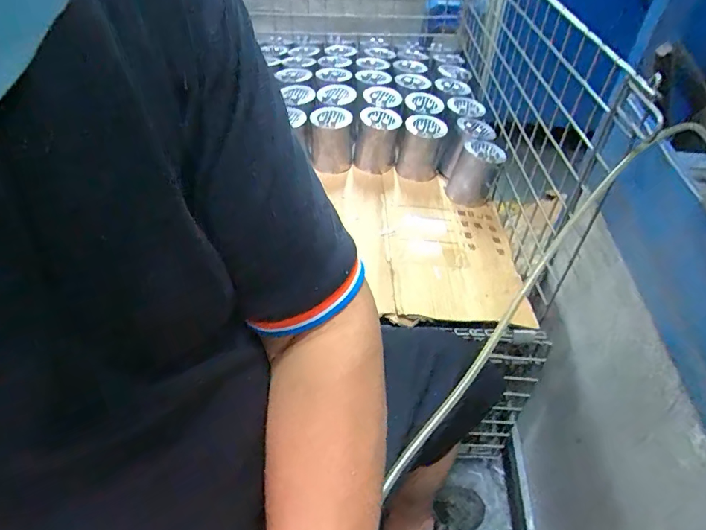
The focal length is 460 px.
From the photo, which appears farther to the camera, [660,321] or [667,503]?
[660,321]

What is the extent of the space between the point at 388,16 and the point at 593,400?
118.1cm

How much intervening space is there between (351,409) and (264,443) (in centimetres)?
6.7

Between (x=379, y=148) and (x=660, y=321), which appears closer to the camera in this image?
(x=660, y=321)

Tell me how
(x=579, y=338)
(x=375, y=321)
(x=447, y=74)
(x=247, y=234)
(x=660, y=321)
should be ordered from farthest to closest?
(x=447, y=74)
(x=579, y=338)
(x=660, y=321)
(x=375, y=321)
(x=247, y=234)

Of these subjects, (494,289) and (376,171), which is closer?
(494,289)

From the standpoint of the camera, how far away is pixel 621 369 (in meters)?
0.64

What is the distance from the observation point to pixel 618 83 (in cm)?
58.5

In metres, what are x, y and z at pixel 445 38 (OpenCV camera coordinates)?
(0.264, -0.646, 1.316)

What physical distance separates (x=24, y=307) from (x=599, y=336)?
718mm

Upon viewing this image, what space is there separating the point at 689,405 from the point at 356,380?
0.40 meters

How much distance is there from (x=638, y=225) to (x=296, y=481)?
569 millimetres

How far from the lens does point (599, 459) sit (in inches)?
26.03

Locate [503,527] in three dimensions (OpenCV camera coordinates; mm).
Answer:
(330, 578, 1017)

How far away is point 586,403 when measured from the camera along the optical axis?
2.323ft

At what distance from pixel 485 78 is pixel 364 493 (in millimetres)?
1027

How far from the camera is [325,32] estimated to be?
135.9 centimetres

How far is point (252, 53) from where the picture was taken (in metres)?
0.27

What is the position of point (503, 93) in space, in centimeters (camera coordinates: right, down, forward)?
(32.0, -36.6, 98.5)

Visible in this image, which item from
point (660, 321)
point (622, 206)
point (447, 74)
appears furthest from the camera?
point (447, 74)

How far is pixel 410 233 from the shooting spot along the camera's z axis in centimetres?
90.3

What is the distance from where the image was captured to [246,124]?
10.39 inches

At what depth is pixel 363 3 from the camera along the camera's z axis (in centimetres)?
135.4
